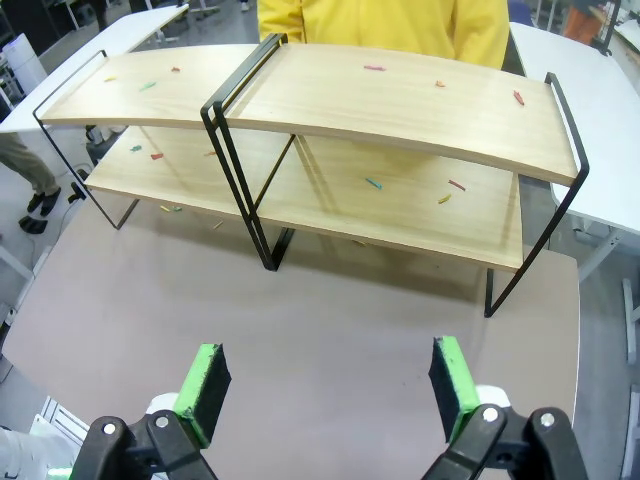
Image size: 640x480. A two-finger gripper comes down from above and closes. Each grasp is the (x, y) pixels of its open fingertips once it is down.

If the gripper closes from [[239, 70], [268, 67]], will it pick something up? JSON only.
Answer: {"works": true}

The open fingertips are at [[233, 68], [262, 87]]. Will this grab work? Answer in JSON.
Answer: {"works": true}

